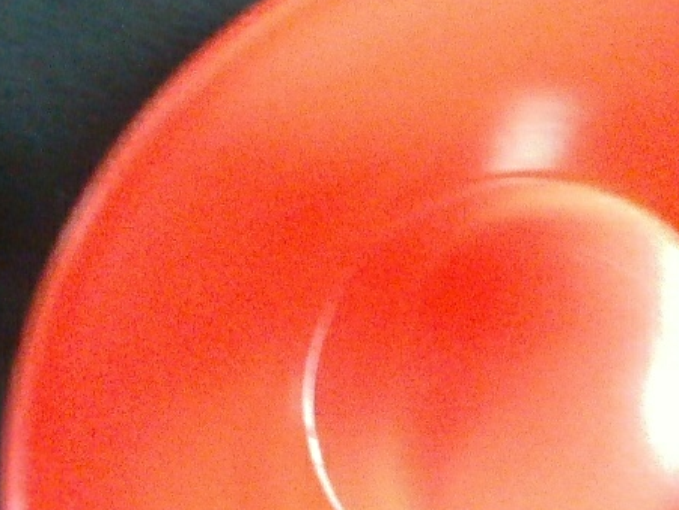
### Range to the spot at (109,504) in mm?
134 mm

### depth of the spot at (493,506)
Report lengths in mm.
180 mm

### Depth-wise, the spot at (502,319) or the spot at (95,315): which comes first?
the spot at (95,315)

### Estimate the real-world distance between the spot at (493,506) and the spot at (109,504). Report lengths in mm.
79 mm

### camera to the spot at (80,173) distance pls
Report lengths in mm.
186 mm

